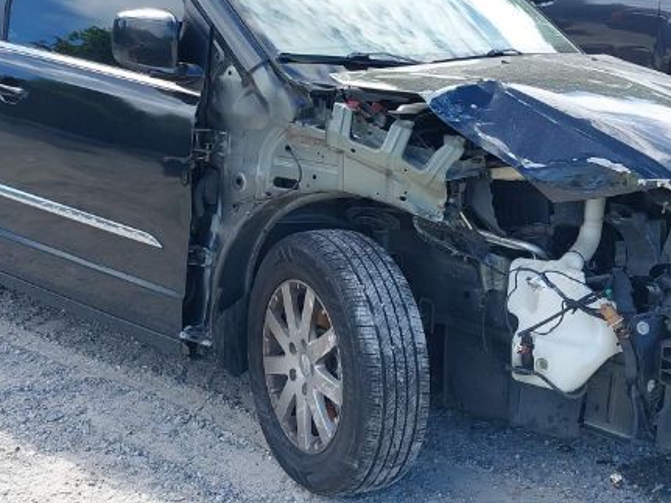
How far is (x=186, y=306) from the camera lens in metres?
4.13

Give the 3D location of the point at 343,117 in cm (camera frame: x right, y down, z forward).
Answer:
(2, -41, 367)

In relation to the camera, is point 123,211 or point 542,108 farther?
point 123,211

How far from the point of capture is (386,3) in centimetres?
447

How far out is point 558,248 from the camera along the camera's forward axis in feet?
11.8

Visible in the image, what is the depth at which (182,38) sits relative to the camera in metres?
4.03

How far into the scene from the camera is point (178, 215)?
405cm

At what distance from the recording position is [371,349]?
352 cm

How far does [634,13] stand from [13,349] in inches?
245

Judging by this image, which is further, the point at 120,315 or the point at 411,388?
the point at 120,315

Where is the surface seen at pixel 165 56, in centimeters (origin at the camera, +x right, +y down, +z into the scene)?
(-55, -63, 386)

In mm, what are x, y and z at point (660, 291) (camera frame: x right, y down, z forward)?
(926, 115, 3431)

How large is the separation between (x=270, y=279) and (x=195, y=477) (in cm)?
74

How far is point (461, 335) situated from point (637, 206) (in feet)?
2.34

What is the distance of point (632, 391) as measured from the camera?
3467 mm

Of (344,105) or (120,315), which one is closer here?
(344,105)

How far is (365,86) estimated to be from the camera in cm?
372

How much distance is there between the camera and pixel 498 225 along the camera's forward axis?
3.66m

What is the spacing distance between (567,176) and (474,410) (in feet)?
3.17

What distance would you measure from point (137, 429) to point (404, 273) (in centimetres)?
121

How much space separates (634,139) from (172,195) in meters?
1.54
